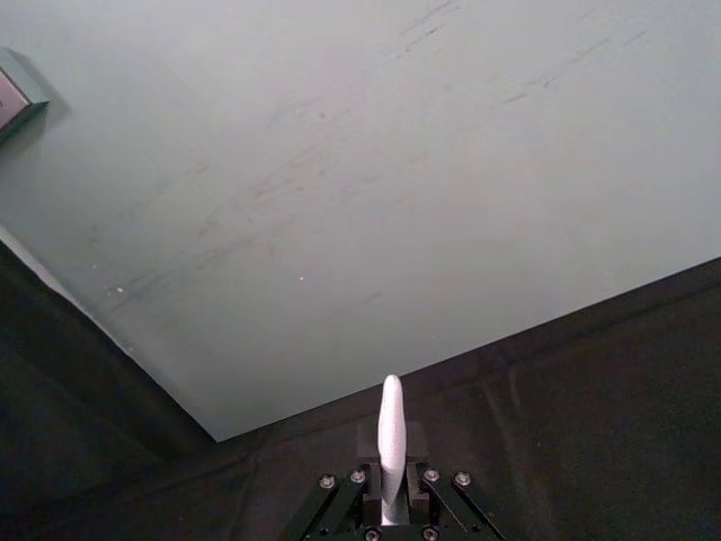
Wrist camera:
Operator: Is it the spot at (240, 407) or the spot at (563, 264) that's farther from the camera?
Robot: The spot at (240, 407)
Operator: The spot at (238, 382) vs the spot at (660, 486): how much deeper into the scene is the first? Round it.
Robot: 64 centimetres
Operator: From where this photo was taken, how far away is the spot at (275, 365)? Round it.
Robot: 87 centimetres
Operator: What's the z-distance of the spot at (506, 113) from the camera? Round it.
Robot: 61 centimetres
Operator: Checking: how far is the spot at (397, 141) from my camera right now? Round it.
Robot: 65 centimetres
